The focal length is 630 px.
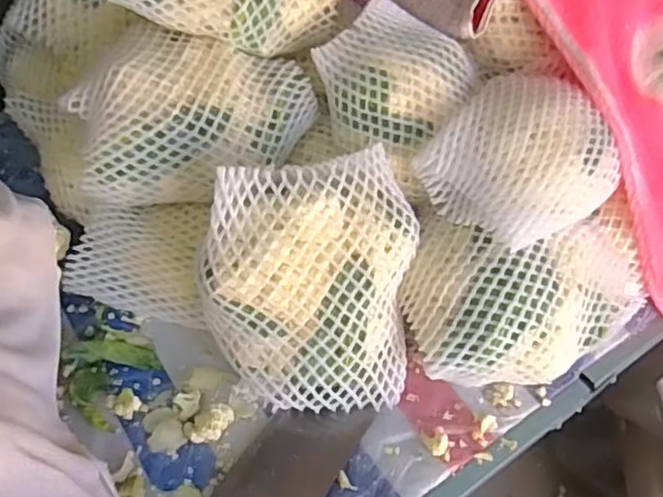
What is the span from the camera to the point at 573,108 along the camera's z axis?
0.622 meters

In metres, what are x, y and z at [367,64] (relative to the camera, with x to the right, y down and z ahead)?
(0.037, -0.186, 0.641)

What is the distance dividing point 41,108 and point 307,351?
42.5 centimetres

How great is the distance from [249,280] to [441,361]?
19.5 cm

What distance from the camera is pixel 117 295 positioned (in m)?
0.670

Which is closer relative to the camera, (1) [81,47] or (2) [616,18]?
(2) [616,18]

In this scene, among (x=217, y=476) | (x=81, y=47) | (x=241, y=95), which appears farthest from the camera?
(x=81, y=47)

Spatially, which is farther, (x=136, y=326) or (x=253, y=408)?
(x=136, y=326)

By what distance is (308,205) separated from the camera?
22.40 inches

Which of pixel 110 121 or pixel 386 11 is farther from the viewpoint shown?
pixel 386 11

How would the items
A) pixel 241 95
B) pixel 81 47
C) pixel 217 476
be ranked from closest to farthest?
1. pixel 217 476
2. pixel 241 95
3. pixel 81 47

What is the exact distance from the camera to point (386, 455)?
1.943ft

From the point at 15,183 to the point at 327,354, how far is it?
19.87 inches

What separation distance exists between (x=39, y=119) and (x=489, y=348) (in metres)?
0.557

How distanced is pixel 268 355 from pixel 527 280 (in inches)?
9.86

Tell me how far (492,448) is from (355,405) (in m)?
0.138

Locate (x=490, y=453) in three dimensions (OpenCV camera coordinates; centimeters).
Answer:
(15.3, 19.7, 60.1)

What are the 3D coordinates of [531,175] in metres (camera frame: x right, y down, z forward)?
(0.189, -0.069, 0.596)

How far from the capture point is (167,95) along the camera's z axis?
0.615 metres

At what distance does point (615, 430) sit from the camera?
992 mm

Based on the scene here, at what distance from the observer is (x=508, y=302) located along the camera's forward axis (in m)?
0.581

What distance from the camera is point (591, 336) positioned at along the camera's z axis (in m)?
0.627

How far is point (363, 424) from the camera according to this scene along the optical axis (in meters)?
0.615
